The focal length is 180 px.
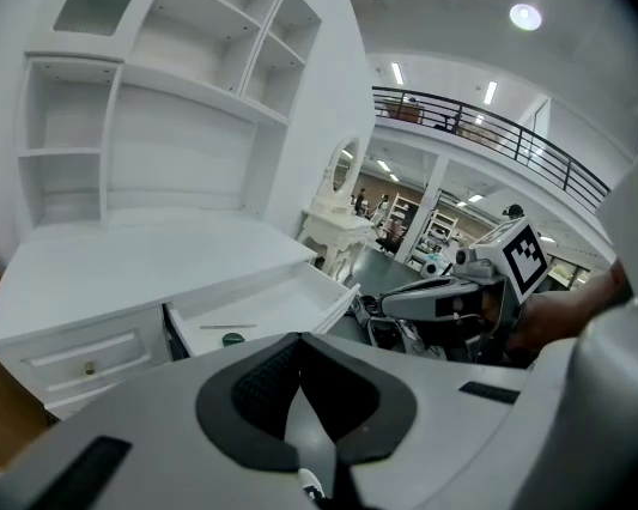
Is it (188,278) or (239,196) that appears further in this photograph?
(239,196)

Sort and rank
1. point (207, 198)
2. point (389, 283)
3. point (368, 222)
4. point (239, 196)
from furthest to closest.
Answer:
point (389, 283) → point (368, 222) → point (239, 196) → point (207, 198)

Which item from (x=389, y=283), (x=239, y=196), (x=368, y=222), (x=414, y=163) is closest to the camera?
(x=239, y=196)

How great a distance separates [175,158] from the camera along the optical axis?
58.5cm

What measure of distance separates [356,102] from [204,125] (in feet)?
4.974

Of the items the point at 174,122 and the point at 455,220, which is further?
the point at 455,220

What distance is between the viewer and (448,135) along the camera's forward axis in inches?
112.90

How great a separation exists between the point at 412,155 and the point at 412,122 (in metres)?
0.802

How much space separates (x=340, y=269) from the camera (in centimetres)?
206.0

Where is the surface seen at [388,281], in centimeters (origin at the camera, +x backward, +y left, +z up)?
(-282.1, -110.1, -43.0)

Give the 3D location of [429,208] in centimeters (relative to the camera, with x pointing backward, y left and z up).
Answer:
(-335.2, -222.8, 89.5)

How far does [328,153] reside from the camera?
152.0 centimetres

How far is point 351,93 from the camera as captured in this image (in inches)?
51.38

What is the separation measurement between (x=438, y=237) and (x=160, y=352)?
176.89 inches

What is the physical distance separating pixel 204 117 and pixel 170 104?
16.4 centimetres

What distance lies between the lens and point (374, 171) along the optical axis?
203.52 inches

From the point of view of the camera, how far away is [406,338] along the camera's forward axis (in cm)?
153.2

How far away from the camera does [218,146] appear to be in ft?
2.372

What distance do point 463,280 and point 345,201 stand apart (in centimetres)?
216.2

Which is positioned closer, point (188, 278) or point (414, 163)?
point (188, 278)

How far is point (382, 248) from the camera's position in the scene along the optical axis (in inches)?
168.29

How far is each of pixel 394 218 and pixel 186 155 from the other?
210.48 inches

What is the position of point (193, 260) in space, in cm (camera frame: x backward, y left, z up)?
(-42.7, 34.2, -1.8)
